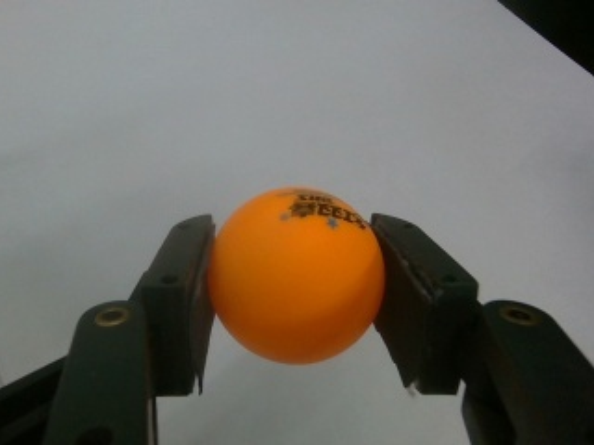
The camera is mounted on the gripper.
**is the orange ball over 7 centimetres wide**
no

**Compute the depth of the orange ball in camera coordinates. Measure in centimetres. A rough figure will do. Use a full sentence.**
The distance between the lens and the orange ball is 7 centimetres.

